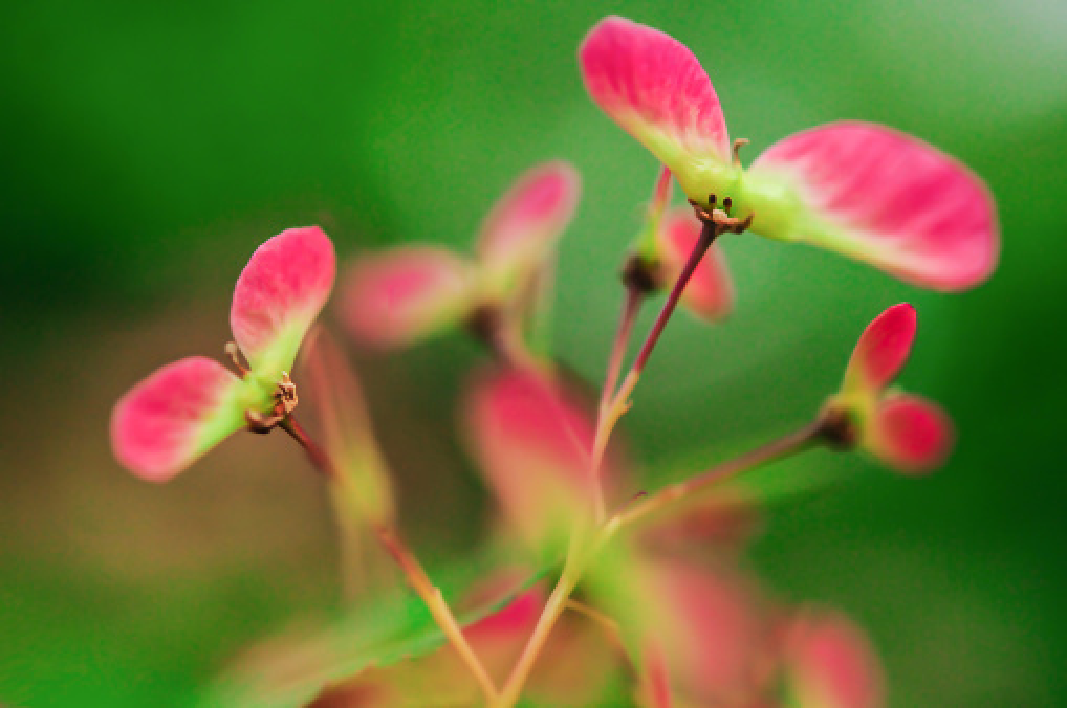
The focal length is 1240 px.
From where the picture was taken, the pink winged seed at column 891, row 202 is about 3 inches away.
